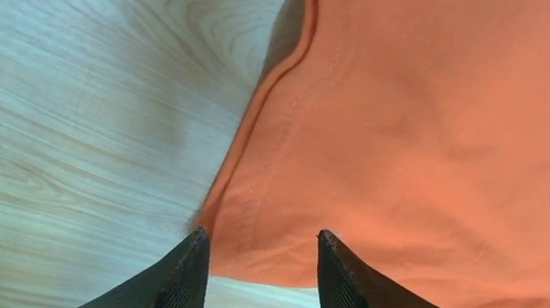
how far left or right do the fingers have to go to be in line with the orange cloth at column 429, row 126
In centimetres, please.
Probably 7.1 cm right.

After going 7 cm forward, am I still short of the orange cloth? Reply YES or NO.
NO

